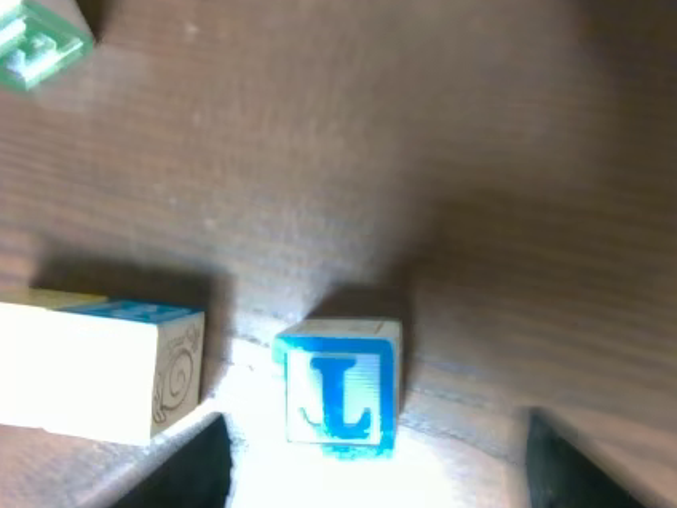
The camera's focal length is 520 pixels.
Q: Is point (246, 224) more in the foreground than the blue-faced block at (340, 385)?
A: No.
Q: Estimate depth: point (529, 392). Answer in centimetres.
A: Approximately 14.3 centimetres.
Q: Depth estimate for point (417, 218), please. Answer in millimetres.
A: Approximately 149 millimetres.
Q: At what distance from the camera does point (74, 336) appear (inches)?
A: Approximately 5.3 inches.
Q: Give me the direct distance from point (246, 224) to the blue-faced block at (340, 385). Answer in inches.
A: Approximately 2.4 inches.
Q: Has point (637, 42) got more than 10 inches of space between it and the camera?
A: No.
